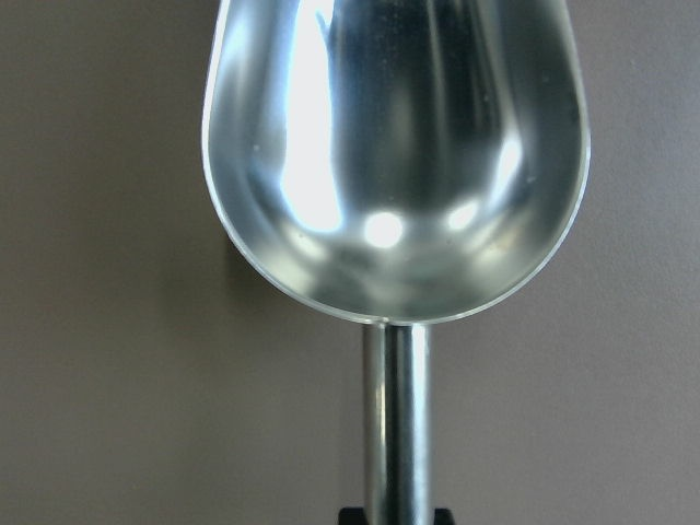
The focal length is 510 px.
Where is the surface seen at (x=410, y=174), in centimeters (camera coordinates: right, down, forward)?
(1.6, -2.4, 13.8)

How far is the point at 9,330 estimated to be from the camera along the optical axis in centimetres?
17.5

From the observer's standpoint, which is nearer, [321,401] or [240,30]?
[240,30]

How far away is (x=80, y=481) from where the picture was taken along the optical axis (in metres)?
0.18

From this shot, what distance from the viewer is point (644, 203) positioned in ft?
0.56

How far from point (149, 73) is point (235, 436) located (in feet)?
0.42

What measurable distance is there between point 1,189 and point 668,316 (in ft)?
0.76

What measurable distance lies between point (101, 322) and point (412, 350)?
114 mm

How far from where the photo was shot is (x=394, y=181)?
0.14 metres

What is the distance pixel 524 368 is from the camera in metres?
0.18

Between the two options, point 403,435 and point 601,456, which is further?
point 601,456

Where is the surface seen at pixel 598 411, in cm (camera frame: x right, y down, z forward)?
(8.8, 5.4, 17.9)

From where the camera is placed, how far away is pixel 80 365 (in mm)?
177

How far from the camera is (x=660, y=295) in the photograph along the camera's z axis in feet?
0.57

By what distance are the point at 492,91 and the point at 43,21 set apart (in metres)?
0.14

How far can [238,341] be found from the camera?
17.6 centimetres

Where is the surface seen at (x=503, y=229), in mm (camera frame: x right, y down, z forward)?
(42, -9, 138)

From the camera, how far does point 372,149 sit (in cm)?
13.8

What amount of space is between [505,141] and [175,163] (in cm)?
10.5

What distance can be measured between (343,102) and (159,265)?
3.36 inches

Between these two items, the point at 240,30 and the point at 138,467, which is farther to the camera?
the point at 138,467
